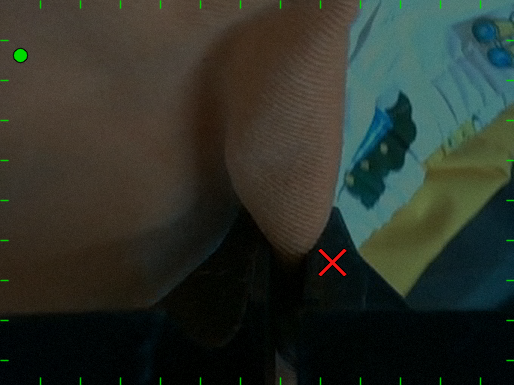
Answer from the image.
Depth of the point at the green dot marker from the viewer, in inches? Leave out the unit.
5.2
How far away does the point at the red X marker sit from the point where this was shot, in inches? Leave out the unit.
4.0
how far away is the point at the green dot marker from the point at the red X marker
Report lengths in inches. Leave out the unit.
3.2
